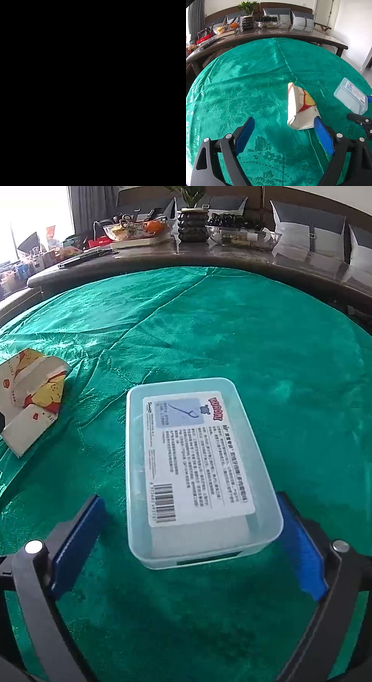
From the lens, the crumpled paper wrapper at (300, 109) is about 131mm away.
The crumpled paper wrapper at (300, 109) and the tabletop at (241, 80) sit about 143mm from each other.
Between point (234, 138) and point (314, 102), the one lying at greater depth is point (314, 102).
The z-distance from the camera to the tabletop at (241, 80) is 189mm.
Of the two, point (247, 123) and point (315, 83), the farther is point (315, 83).
